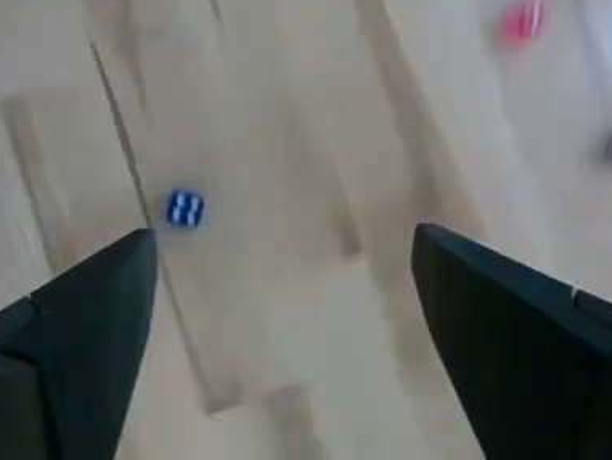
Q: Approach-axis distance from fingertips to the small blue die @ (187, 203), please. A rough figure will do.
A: 11 cm.
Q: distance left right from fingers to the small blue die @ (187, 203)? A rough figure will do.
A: Left 4 cm.
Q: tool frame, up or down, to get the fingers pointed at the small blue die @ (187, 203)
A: Down.
